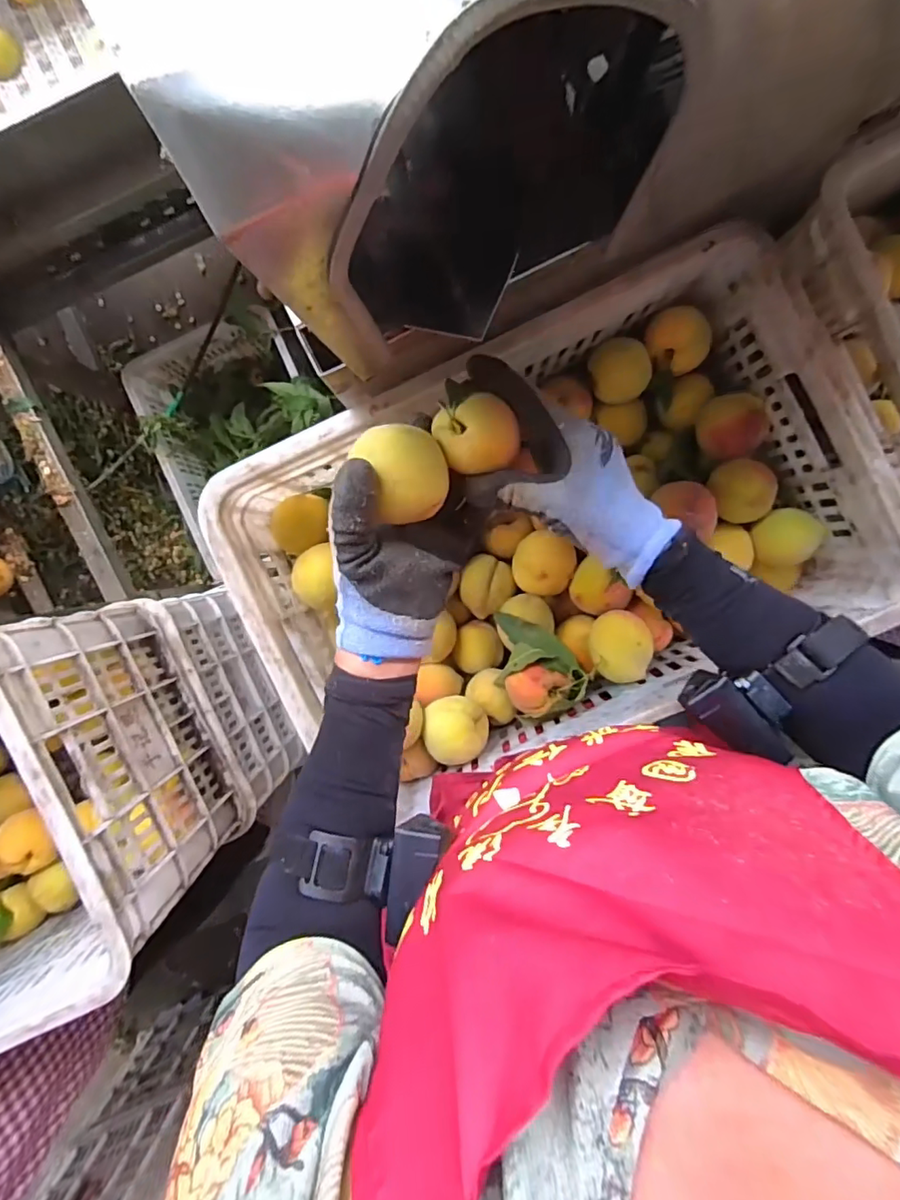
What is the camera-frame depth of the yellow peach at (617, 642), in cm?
53.0
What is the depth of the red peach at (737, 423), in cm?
52.7
